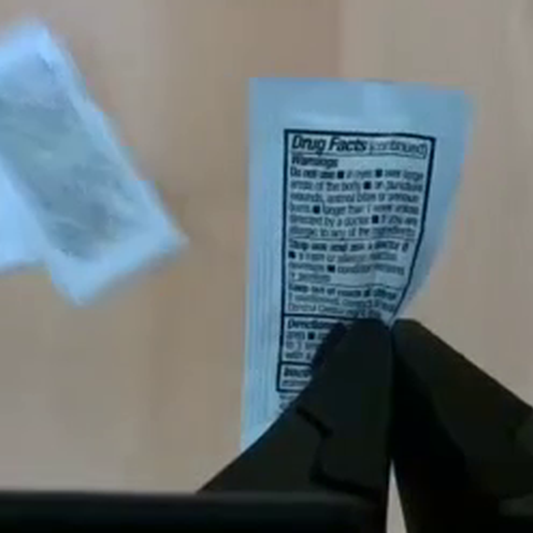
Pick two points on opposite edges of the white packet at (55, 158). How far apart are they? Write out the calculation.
Real size ~ 2.7 cm
Opposite edges: (8, 189), (108, 125)
Apparent size = sqrt((108 - 8)**2 + (189 - 125)**2) = 119 px
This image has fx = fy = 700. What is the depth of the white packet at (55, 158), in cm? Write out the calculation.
Depth = focal length * real size / apparent size = 700 * 2.7 / 119 = 15.9 cm
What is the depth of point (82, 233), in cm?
16.4
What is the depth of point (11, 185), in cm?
16.1
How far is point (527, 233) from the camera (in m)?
0.189
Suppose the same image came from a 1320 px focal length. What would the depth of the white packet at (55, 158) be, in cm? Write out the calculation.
Depth = focal length * real size / apparent size = 1320 * 2.7 / 119 = 29.9 cm
